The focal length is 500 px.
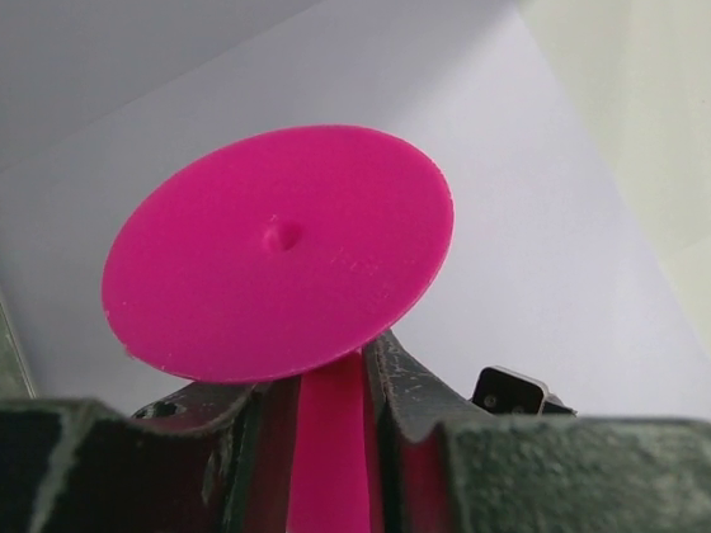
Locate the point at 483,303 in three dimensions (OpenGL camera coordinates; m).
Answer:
(0.180, -0.053, -0.702)

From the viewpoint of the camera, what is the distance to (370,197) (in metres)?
0.109

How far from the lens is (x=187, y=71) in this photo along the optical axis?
30.58 inches

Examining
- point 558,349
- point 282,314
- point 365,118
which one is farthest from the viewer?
point 365,118

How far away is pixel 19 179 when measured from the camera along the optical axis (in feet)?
2.579

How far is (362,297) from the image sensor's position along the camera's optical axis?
92 millimetres

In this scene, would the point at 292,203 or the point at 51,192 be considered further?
the point at 51,192

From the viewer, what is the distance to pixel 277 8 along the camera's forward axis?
0.743 m

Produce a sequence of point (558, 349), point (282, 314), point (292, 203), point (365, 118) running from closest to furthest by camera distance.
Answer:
point (282, 314) → point (292, 203) → point (558, 349) → point (365, 118)

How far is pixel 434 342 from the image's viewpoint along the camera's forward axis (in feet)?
2.290

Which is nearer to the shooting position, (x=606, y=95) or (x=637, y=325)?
(x=637, y=325)

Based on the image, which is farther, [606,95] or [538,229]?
[606,95]

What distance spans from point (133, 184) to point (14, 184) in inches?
8.17

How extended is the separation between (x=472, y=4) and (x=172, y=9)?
440mm

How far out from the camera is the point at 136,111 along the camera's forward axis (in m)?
0.780

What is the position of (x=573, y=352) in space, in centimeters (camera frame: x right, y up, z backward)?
(30.3, -11.9, -69.0)

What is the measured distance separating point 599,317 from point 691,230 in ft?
0.678

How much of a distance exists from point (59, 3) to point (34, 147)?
279 mm

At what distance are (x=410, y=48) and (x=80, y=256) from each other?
0.594m

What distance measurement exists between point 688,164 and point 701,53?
7.12 inches

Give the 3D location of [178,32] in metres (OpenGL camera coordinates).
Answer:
(-0.253, 0.335, -0.702)

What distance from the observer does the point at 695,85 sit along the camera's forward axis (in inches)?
29.99

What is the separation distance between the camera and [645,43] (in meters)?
0.775
